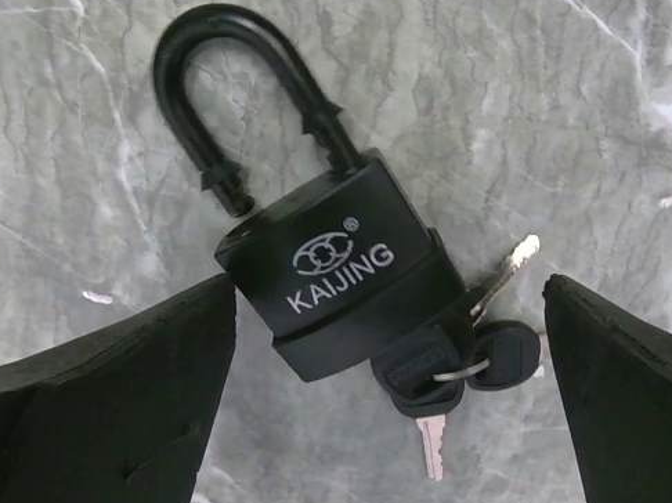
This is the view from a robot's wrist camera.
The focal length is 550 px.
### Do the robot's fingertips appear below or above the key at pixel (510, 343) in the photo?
above

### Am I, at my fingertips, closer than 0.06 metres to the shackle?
no

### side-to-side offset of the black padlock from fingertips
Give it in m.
0.013 left

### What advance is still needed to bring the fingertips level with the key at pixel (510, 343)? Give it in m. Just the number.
0.008

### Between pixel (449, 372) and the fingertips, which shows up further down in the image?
pixel (449, 372)

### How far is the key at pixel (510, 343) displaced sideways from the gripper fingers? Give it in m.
0.041 right

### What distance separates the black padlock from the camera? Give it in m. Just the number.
0.145

